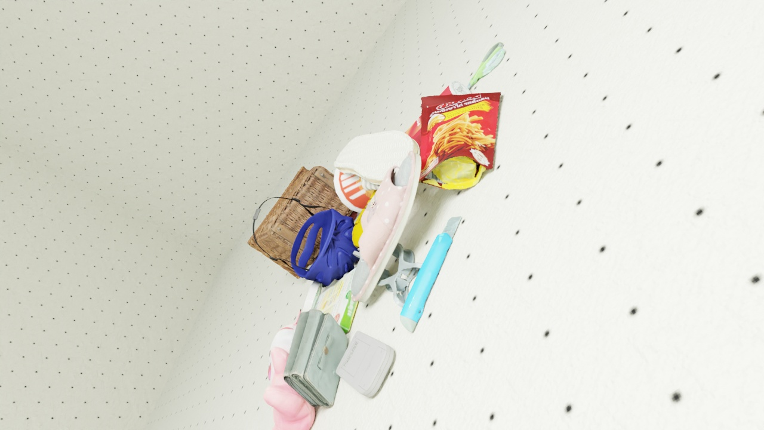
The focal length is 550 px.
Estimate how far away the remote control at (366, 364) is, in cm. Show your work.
Edges: (377, 339), (353, 388)
Real size across the view ≈ 7.9 cm
Size in the image = √((377 - 353)² + (388 - 339)²) = 55 px
Distance = focal length · real size / size in the image = 550 · 7.9 / 55 = 79.0 cm
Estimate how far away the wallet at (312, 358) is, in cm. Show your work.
Edges: (329, 314), (307, 401)
Real size across the view ≈ 14.2 cm
Size in the image = √((329 - 307)² + (401 - 314)²) = 90 px
Distance = focal length · real size / size in the image = 550 · 14.2 / 90 = 86.8 cm
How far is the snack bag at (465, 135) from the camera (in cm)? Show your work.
Edges: (460, 94), (460, 189)
Real size across the view ≈ 15.2 cm
Size in the image = 189 - 94 = 95 px
Distance = focal length · real size / size in the image = 550 · 15.2 / 95 = 88.0 cm
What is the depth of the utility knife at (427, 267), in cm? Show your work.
Edges: (451, 218), (405, 328)
Real size across the view ≈ 16.8 cm
Size in the image = √((451 - 405)² + (328 - 218)²) = 119 px
Distance = focal length · real size / size in the image = 550 · 16.8 / 119 = 77.6 cm
